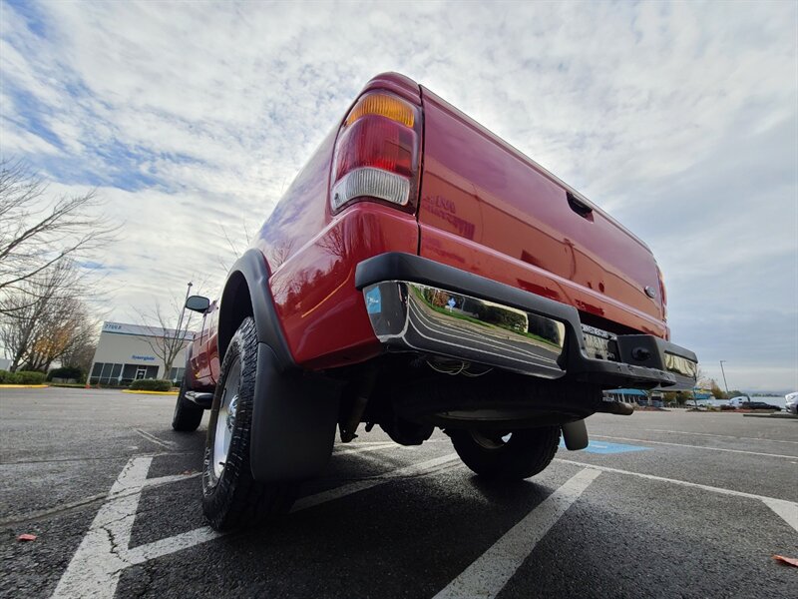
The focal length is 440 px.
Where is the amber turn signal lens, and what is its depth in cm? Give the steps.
Position in the image: (382, 109)
Edge pixels: (353, 108), (412, 111)
Span in the image = sqrt((412 - 353)^2 + (111 - 108)^2) = 59 px
Actual span ≈ 19.4 cm
Distance = focal length * actual span / span in the image = 440 * 19.4 / 59 = 144.7 cm
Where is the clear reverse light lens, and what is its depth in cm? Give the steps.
Position in the image: (371, 187)
Edge pixels: (332, 188), (409, 186)
Span in the image = sqrt((409 - 332)^2 + (188 - 186)^2) = 77 px
Actual span ≈ 23.1 cm
Distance = focal length * actual span / span in the image = 440 * 23.1 / 77 = 132.0 cm
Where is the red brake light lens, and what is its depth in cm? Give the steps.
Position in the image: (377, 153)
Edge pixels: (365, 199), (392, 96)
Span in the image = sqrt((392 - 365)^2 + (199 - 96)^2) = 106 px
Actual span ≈ 33.1 cm
Distance = focal length * actual span / span in the image = 440 * 33.1 / 106 = 137.4 cm
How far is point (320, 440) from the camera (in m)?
1.602
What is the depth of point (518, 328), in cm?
129.2
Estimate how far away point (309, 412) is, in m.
1.604
